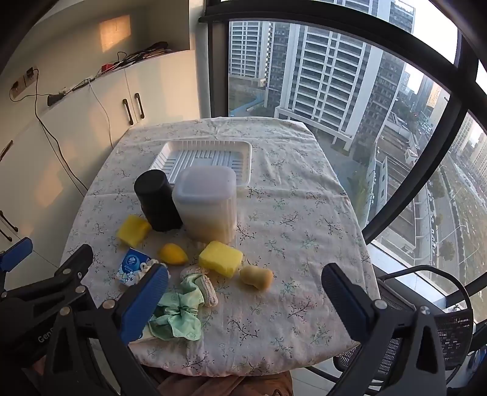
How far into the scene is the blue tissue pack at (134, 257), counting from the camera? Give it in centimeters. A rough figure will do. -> The blue tissue pack at (134, 257) has a depth from the camera of 32 centimeters.
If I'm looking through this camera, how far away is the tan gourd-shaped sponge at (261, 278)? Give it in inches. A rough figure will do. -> The depth of the tan gourd-shaped sponge at (261, 278) is 12 inches.
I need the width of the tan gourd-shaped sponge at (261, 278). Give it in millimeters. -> The estimated width of the tan gourd-shaped sponge at (261, 278) is 34 millimeters.
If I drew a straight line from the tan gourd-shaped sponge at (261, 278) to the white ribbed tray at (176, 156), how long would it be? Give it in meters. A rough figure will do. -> The white ribbed tray at (176, 156) lies at a distance from the tan gourd-shaped sponge at (261, 278) of about 0.44 meters.
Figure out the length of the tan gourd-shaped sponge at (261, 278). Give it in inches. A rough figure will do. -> The physical length of the tan gourd-shaped sponge at (261, 278) comes to roughly 2 inches.
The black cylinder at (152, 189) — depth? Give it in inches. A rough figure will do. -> The black cylinder at (152, 189) lies at roughly 12 inches from the camera.
